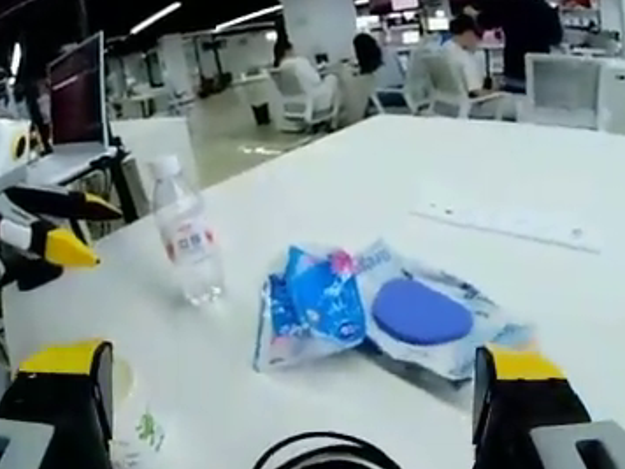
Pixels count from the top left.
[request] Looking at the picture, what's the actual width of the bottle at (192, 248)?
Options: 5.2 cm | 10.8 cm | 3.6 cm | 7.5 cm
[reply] 5.2 cm
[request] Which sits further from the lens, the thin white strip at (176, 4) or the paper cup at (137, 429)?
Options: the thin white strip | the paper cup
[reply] the thin white strip
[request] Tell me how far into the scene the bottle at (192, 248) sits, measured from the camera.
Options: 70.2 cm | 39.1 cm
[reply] 39.1 cm
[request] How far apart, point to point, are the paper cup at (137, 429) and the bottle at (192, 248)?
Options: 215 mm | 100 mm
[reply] 215 mm
